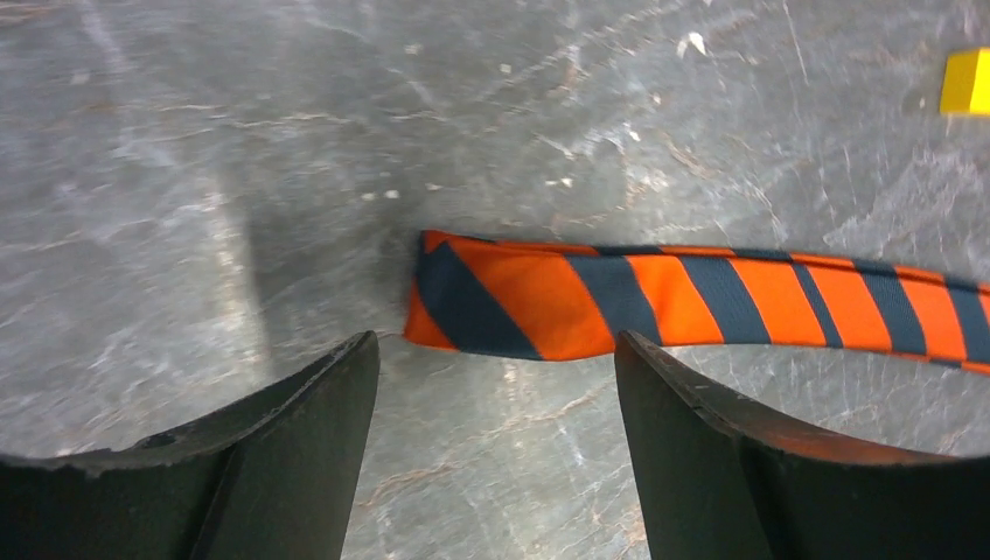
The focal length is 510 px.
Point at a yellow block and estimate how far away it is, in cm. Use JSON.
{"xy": [967, 69], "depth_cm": 21.6}
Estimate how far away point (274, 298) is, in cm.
15.5
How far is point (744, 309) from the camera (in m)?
0.204
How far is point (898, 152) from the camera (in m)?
0.223
